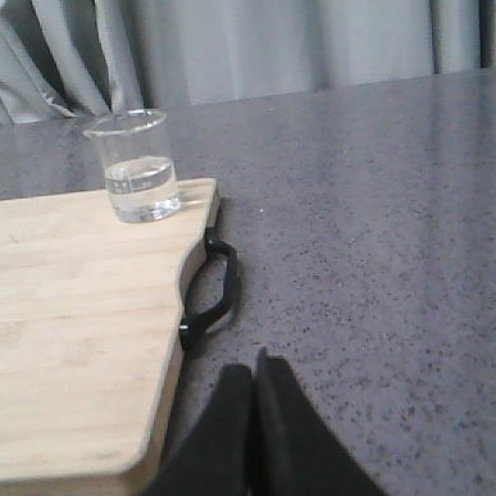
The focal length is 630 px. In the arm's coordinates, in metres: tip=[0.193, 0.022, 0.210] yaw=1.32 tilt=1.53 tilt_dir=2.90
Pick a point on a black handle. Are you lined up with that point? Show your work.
Black handle: at (208, 295)
Going straight down, the gripper lands: below the image
Gap right in the image ≈ -0.040 m
Gap up in the image ≈ 0.206 m
Image right, in the arm's axes = (cos(yaw), sin(yaw)) = (cos(1.32), sin(1.32)) = (0.248, 0.969)
Image up, in the arm's axes = (-sin(yaw), cos(yaw)) = (-0.969, 0.248)
Move = gap right * image right + gap up * image up = -0.040 * (0.248, 0.969) + 0.206 * (-0.969, 0.248) = (-0.210, 0.012) m
Goal = tip + move = (0.193, 0.022) + (-0.210, 0.012) = (-0.017, 0.034) m
Length of the move = sqrt((-0.210)^2 + 0.012^2) = 0.210 m
Lined up (within 0.02 m)? 0.210 >= 0.02, so no
